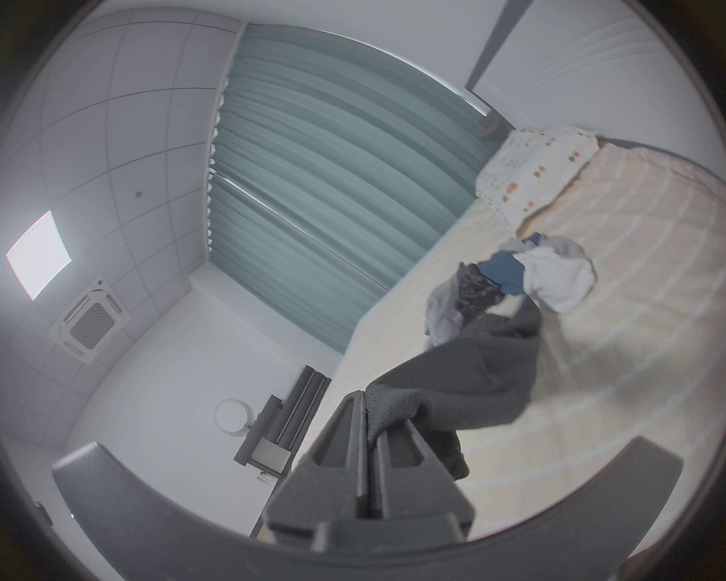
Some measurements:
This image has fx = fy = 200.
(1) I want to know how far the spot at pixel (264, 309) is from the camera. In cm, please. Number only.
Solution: 294.3
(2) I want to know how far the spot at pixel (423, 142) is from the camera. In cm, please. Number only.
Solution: 116.8
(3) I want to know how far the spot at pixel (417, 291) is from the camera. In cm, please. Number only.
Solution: 108.8
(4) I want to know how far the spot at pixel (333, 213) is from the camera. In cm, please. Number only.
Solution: 172.7
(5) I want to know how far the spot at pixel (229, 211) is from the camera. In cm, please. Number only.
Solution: 206.2
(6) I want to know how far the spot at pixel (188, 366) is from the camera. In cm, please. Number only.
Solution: 217.0
